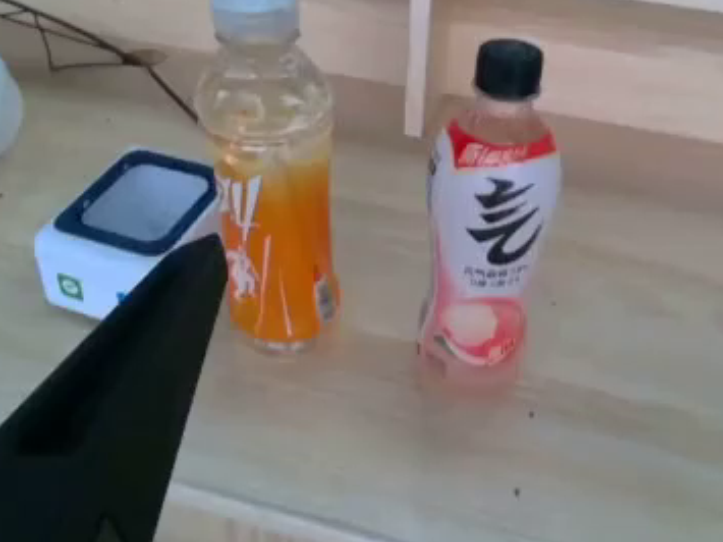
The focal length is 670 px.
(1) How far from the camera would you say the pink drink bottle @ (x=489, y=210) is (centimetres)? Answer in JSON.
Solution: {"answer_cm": 32.0}
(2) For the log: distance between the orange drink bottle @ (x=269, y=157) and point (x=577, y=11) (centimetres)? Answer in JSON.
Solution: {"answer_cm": 42.0}
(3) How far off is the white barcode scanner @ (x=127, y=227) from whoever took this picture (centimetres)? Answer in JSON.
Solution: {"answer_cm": 45.4}
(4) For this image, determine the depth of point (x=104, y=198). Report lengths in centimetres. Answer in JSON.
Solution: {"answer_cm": 46.9}
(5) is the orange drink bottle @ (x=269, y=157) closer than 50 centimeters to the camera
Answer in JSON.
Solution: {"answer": true}
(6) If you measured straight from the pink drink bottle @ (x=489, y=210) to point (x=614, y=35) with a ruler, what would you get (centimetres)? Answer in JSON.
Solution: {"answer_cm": 40.5}
